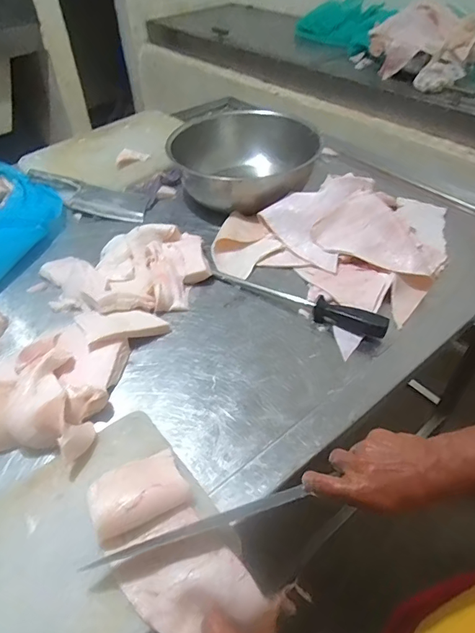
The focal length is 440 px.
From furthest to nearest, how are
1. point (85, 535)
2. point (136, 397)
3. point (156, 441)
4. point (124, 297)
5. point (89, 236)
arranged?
point (89, 236)
point (124, 297)
point (136, 397)
point (156, 441)
point (85, 535)

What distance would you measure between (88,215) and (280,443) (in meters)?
0.676

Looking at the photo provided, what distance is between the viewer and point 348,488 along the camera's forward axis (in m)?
0.432

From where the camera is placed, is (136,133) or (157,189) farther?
(136,133)

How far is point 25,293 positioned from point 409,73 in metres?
1.456

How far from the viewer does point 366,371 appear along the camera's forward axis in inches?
25.66

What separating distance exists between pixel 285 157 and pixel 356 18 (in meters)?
0.990

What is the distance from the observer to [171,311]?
2.459ft

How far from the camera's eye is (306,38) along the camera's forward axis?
6.256ft

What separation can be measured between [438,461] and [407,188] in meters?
0.792

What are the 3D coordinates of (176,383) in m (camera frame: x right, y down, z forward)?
(-0.090, 0.100, 0.645)

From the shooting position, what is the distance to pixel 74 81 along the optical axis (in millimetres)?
2250

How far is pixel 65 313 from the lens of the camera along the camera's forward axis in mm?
748

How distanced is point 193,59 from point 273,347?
6.222 feet

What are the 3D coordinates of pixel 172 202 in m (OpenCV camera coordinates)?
(-0.150, -0.263, 1.002)

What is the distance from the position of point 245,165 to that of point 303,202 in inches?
11.73

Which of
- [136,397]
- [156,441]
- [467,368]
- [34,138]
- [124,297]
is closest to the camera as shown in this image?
[156,441]

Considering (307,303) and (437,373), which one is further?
(437,373)

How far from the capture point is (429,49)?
1.416 meters

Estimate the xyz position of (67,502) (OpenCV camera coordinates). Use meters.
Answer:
(-0.195, 0.215, 0.502)

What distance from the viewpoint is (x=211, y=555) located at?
441 mm

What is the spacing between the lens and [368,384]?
63.1 cm

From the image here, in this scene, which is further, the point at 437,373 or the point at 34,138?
the point at 34,138
